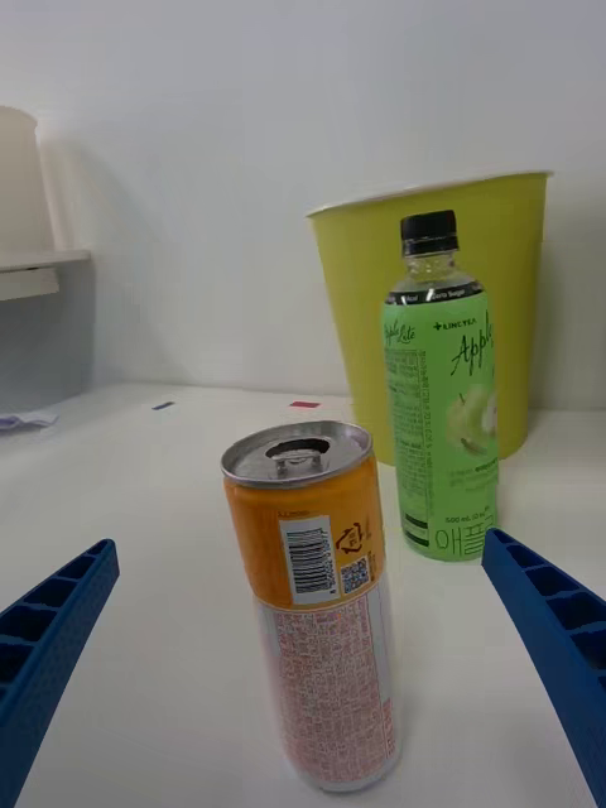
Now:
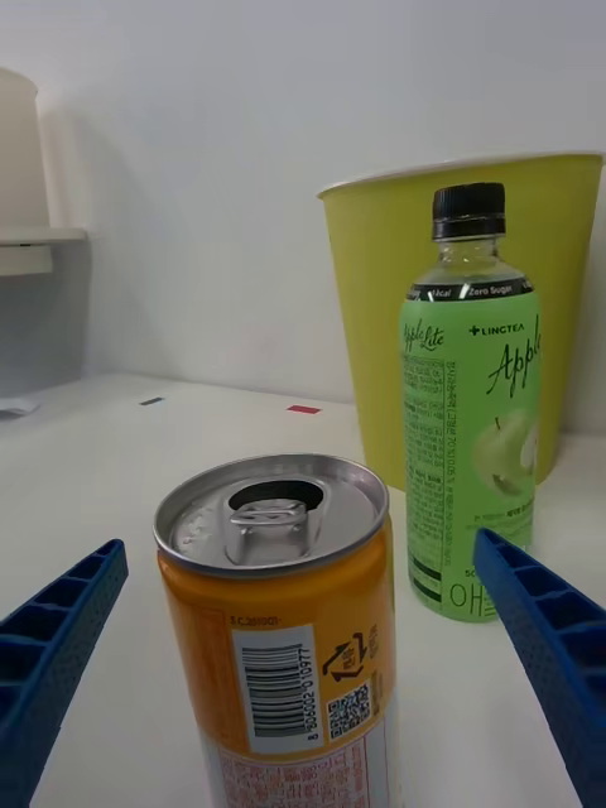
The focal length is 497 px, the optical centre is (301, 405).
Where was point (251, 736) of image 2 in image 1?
[294, 593]
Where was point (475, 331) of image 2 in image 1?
[438, 326]
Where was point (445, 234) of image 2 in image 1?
[411, 251]
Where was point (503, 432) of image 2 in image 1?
[466, 404]
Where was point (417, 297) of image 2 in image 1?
[393, 302]
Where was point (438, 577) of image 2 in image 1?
[425, 526]
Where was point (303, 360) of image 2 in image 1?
[301, 359]
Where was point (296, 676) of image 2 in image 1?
[320, 549]
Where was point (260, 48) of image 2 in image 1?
[245, 81]
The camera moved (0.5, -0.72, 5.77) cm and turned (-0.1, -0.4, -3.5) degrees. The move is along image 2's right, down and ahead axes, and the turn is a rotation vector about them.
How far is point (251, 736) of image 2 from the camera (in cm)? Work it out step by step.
In image 1: (294, 593)
Lens distortion: small
With the camera's turn undone = (294, 593) rotated by (0.1, 0.4, 3.5) degrees = (286, 591)
Disparity in y = 591 − 736 = -145 px
Pixels from centre = 591 − 405 = 186 px
Depth = (focal length × move down − pixels from centre × move ahead) / disparity = (497 × (-0.72) − 186 × 5.77) / (-145) = (-357.84 − 1073.22) / (-145) = -1431.06 / (-145) = 9.9 cm
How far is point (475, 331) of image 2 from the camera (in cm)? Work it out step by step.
In image 1: (438, 326)
Lens distortion: small
With the camera's turn undone = (438, 326) rotated by (0.1, 0.4, 3.5) degrees = (446, 334)
Disparity in x = 446 − 475 = -29 px
Pixels from centre = 446 − 301 = 145 px
Depth = (focal length × move right − pixels from centre × move ahead) / disparity = (497 × 0.5 − 145 × 5.77) / (-29) = (248.5 − 836.65) / (-29) = -588.15 / (-29) = 20.3 cm
